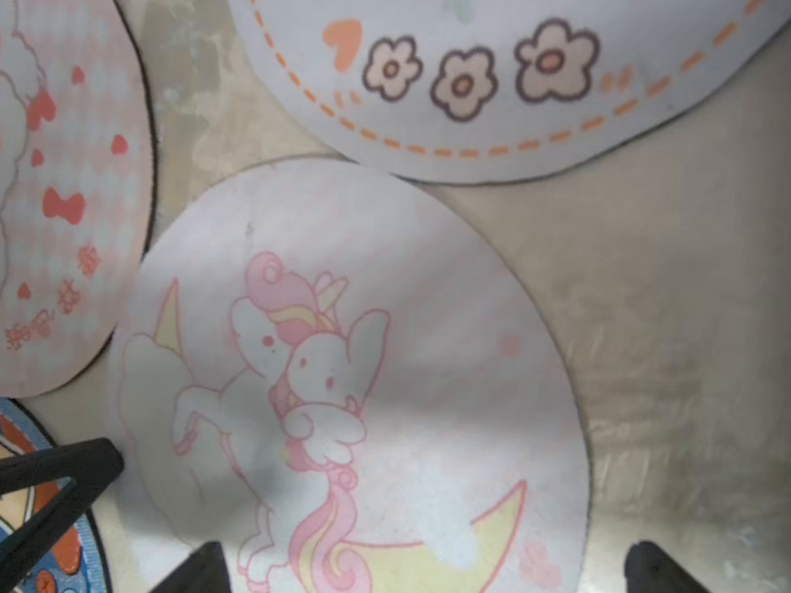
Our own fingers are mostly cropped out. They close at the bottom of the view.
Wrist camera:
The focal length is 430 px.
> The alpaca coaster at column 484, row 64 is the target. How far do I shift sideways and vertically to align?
Right by 14 mm and up by 95 mm.
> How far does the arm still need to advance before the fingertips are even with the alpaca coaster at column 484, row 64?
About 74 mm.
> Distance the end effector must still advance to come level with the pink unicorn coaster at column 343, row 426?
About 49 mm.
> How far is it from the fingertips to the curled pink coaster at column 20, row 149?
About 228 mm.
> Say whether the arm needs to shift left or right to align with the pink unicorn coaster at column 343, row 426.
Left.
